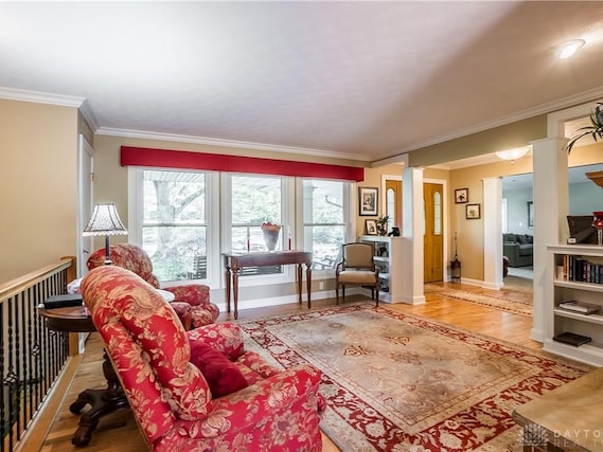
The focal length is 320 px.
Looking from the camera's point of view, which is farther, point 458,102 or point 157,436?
point 458,102

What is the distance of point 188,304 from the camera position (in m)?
2.80

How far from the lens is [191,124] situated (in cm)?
370

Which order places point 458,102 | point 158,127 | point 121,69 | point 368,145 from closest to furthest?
point 121,69, point 458,102, point 158,127, point 368,145

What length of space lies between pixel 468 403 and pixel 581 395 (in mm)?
957

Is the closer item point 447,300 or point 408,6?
point 408,6

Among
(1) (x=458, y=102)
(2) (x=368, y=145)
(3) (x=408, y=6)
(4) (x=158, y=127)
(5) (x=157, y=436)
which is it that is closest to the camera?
(5) (x=157, y=436)

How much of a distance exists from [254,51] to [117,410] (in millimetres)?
2521

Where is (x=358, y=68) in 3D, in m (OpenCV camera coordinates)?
(0.43, -1.19, 2.40)

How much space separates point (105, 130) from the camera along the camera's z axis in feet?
12.6

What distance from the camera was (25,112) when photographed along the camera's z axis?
2.82 meters

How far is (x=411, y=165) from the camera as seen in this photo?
16.1 ft

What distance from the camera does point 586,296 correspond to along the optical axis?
3116mm

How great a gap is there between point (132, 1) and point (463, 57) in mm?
2131

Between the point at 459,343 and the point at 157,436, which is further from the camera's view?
the point at 459,343

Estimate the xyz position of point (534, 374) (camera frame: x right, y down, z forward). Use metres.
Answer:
(1.87, 1.19, 2.58)

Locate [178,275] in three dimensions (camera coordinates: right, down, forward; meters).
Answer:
(-1.67, 0.68, 4.28)

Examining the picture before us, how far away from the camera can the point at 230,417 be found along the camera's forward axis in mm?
1149

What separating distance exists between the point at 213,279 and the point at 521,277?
685 centimetres

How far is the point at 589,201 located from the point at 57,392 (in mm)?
11344

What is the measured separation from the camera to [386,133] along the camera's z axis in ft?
13.7

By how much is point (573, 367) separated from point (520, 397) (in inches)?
35.5

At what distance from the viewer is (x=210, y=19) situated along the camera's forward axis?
5.93 ft
